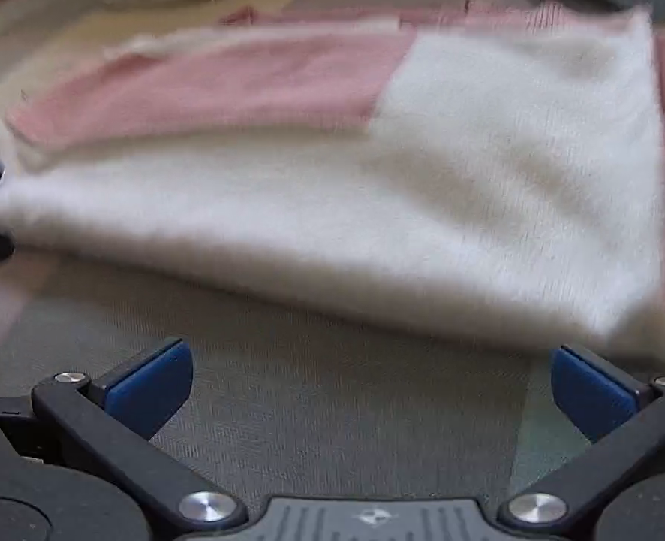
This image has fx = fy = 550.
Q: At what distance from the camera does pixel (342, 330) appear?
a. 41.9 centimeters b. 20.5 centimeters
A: b
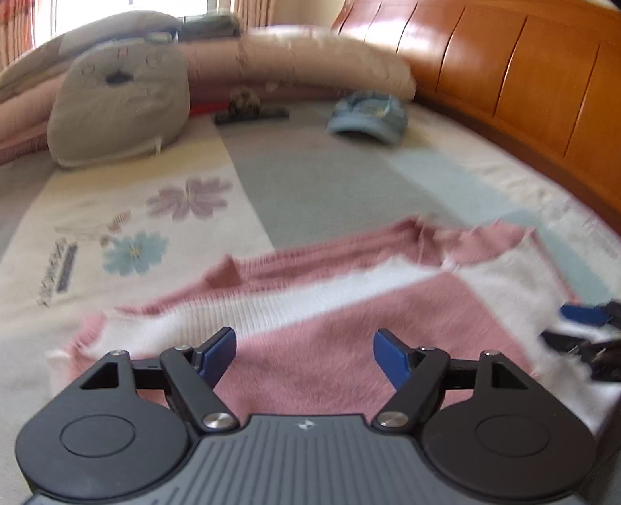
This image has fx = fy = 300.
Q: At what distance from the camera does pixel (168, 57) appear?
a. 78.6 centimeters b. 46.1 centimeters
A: b
